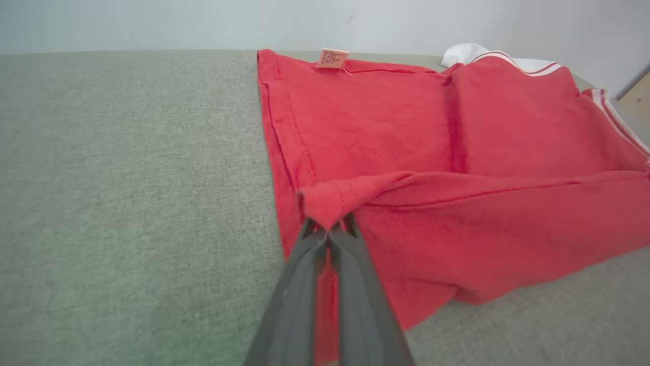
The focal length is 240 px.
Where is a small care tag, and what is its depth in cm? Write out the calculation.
Location: (332, 57)
Opposite edges: (318, 58), (345, 62)
Span in the image = sqrt((345 - 318)^2 + (62 - 58)^2) = 27 px
Real span: about 2.8 cm
Distance = focal length * real span / span in the image = 240 * 2.8 / 27 = 24.9 cm
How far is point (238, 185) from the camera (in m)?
0.145
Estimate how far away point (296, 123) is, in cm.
18.8
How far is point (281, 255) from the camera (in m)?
0.124
